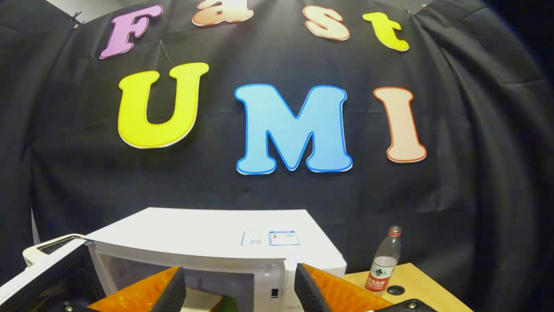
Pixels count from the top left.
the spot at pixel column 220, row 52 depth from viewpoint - 61.9 cm
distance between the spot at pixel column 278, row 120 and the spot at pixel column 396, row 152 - 38.0 cm
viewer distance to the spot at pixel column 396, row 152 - 61.7 cm
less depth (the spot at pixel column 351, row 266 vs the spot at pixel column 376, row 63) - the spot at pixel column 351, row 266
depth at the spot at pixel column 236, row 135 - 58.6 cm
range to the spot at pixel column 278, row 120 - 60.1 cm
